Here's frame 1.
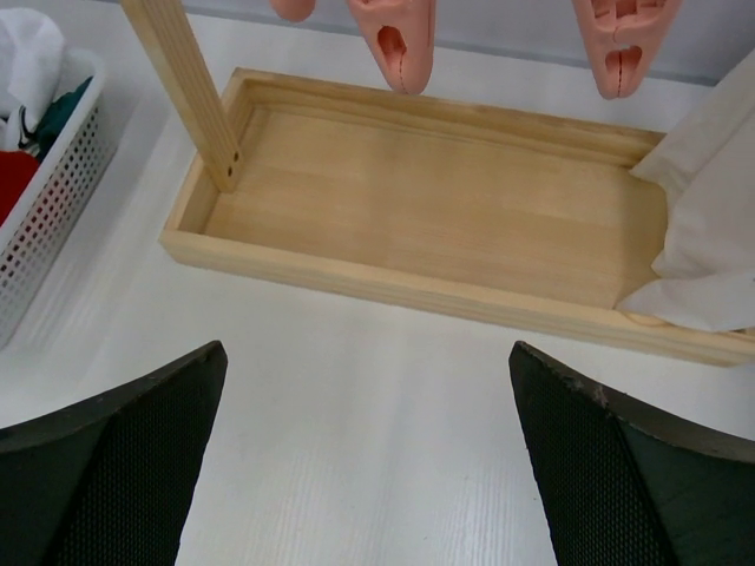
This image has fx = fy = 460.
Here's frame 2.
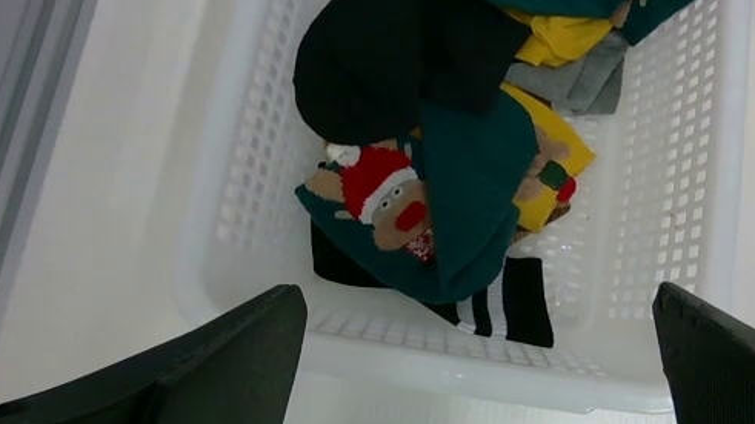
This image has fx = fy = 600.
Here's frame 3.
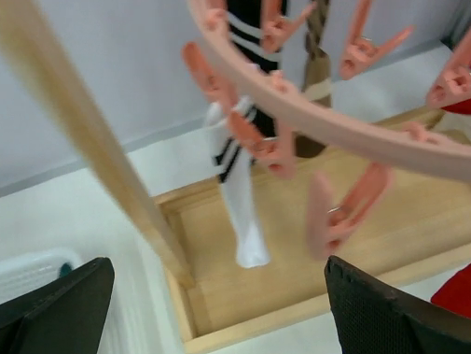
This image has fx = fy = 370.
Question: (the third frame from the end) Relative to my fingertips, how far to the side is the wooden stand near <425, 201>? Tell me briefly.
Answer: Roughly 0.058 metres right.

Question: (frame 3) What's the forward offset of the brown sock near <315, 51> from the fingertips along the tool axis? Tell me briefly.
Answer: 0.376 metres along the approach axis.

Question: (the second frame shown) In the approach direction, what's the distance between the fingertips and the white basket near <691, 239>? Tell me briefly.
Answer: Approximately 0.115 metres.

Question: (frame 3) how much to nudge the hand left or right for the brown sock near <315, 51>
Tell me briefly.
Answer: About 0.125 metres right.

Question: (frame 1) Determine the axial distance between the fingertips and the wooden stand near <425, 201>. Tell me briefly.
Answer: 0.327 metres ahead.

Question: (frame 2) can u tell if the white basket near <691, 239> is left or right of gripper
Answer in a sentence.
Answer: For the white basket near <691, 239>, it's right.

